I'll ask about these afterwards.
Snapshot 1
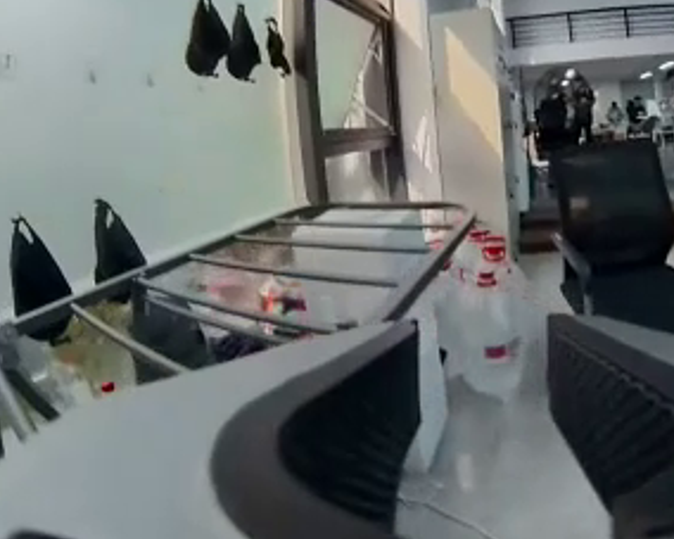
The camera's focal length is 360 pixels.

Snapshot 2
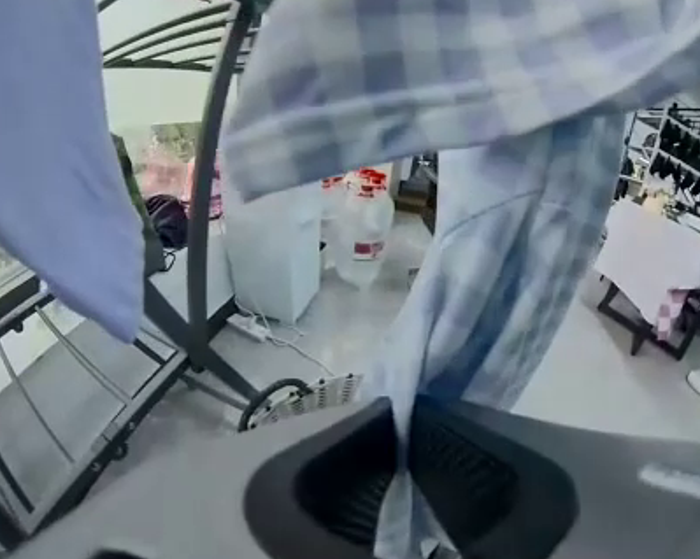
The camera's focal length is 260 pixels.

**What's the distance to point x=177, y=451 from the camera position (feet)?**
2.1

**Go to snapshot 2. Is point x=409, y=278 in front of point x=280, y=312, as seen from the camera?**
Nope

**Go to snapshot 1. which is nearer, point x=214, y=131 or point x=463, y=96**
point x=214, y=131

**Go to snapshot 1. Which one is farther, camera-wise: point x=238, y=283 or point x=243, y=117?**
point x=238, y=283

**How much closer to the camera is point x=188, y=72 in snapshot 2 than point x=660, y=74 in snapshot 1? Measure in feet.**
4.5

